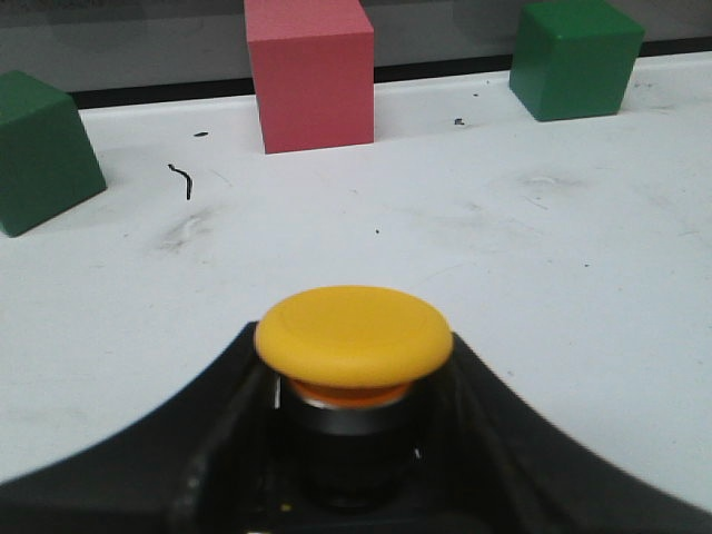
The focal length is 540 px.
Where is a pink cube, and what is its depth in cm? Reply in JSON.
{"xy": [309, 45], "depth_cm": 25.4}
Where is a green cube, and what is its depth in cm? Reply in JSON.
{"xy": [576, 47], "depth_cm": 28.2}
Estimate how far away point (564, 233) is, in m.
0.240
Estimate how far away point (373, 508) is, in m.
0.101
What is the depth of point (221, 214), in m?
0.251
